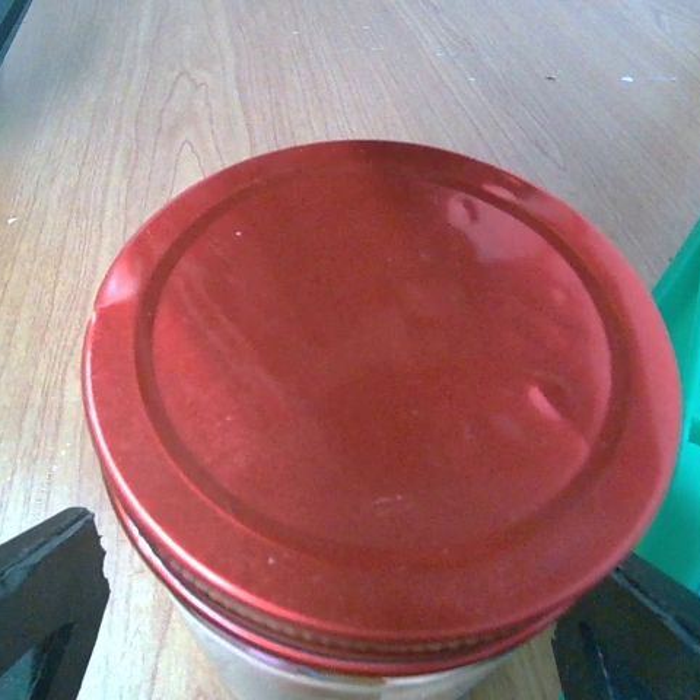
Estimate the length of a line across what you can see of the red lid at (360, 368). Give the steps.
Physical span ≈ 6.1 cm
Edges: (225, 171), (538, 627)
Span in pixels = √((538 - 225)² + (627 - 171)²) = 553 px
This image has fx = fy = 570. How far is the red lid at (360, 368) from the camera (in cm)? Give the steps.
Distance from the camera = focal length × physical span / span in pixels = 570 × 6.1 / 553 = 6.3 cm
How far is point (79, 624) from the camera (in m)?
0.08
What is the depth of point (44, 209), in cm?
27.4
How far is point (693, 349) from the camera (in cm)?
12.7
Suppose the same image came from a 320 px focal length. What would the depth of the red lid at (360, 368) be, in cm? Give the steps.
Distance from the camera = focal length × physical span / span in pixels = 320 × 6.1 / 553 = 3.5 cm
